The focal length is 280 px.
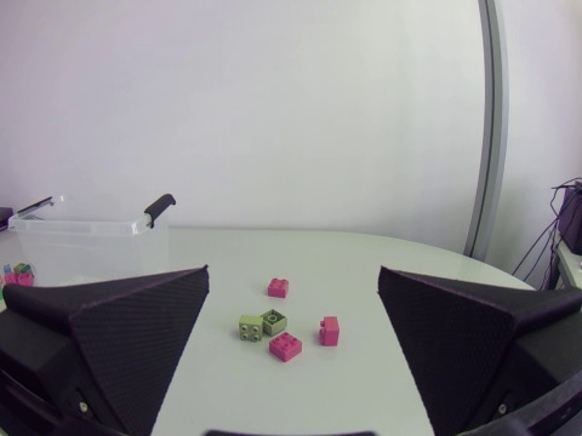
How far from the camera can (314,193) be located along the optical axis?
0.800 meters

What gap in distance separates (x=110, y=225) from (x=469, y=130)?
100.3 centimetres

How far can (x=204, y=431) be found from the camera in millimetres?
215

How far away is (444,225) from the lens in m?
0.862

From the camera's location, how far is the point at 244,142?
74.3cm

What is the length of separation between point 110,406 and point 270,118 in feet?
2.480

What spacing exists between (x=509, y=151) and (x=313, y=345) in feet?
3.313

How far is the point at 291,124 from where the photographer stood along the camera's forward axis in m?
0.734

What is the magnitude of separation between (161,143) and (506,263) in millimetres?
1422

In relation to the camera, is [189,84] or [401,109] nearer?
[189,84]

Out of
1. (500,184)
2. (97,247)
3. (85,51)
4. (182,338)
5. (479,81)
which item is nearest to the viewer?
(182,338)

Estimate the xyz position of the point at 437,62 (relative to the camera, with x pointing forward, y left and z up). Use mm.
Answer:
(687, -466, 492)

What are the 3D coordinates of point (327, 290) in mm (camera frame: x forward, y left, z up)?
(505, -69, -136)

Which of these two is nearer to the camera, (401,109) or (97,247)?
(97,247)

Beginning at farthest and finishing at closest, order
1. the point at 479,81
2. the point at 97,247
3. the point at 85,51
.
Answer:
the point at 479,81, the point at 85,51, the point at 97,247

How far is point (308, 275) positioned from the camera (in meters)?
0.558

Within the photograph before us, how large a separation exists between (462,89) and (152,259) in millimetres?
983

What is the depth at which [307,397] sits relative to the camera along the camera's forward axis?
0.895ft

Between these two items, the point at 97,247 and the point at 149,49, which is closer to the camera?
the point at 97,247

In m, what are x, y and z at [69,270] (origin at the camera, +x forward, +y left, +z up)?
(0.313, 0.334, -0.085)

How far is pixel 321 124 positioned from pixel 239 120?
9.09 inches

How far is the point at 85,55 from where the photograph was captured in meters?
0.604

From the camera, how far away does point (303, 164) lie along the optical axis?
0.771 meters
